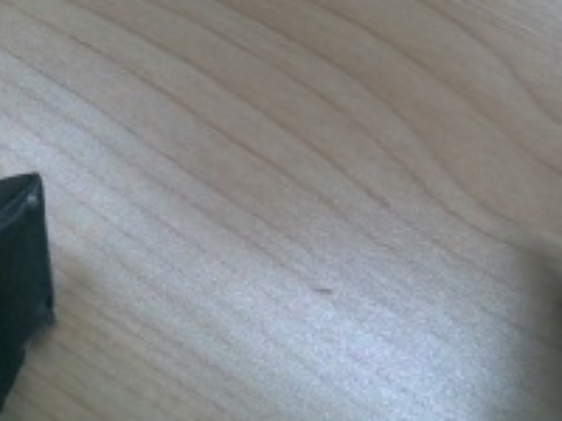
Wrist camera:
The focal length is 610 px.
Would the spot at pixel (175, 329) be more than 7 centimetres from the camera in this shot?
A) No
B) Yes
B) Yes
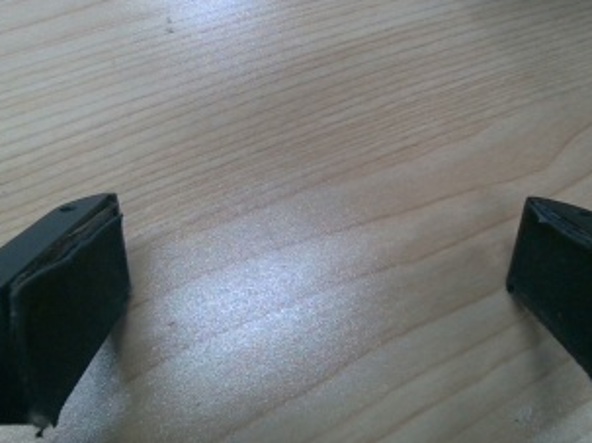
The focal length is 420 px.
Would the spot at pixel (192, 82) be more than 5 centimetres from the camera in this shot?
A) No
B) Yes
B) Yes
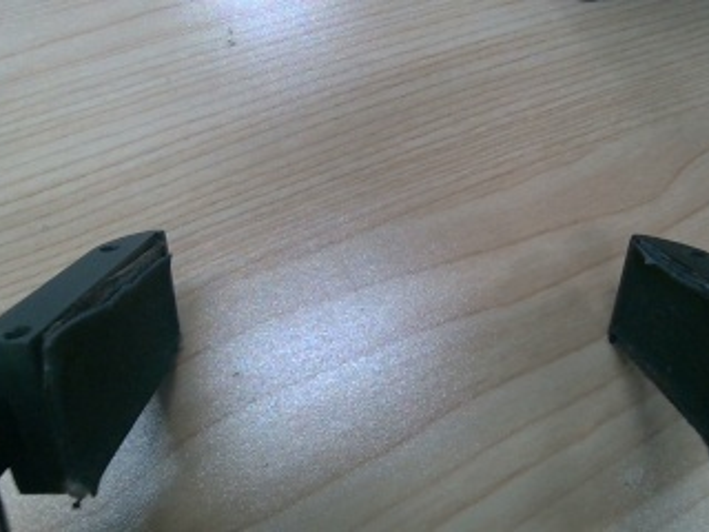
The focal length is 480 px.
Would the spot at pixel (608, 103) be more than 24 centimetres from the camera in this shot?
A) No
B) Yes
A) No
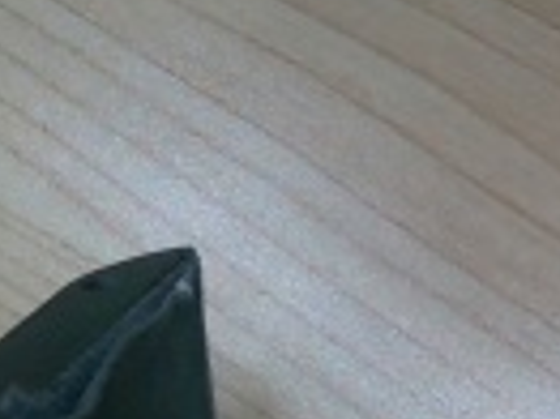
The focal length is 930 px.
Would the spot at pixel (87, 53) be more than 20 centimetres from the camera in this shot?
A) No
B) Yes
A) No
